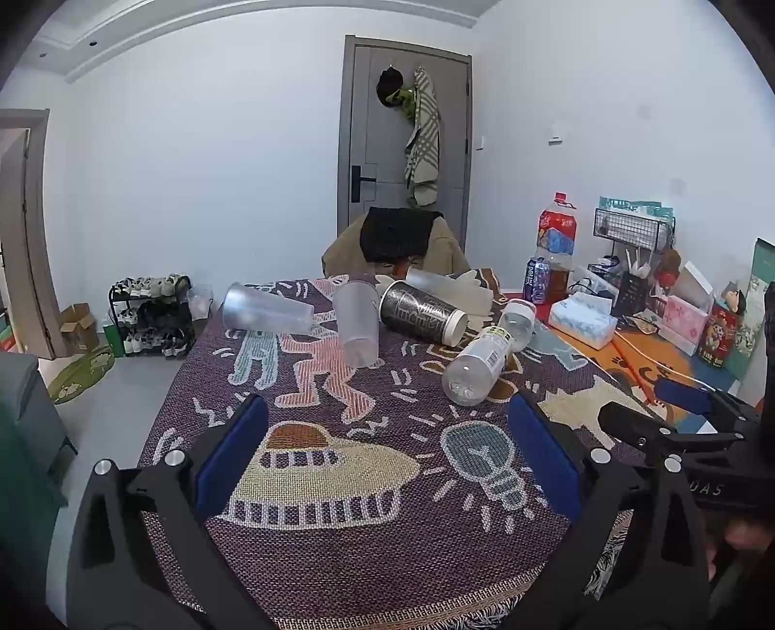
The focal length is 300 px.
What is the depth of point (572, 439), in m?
0.072
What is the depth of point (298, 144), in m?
1.579
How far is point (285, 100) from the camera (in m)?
1.433
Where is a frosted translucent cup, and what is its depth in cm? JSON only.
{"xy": [356, 300], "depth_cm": 49.3}
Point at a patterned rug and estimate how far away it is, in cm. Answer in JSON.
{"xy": [383, 504], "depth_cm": 22.8}
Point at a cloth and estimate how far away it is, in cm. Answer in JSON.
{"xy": [421, 173], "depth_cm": 167.3}
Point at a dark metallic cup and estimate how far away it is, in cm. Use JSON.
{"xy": [407, 309], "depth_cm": 49.8}
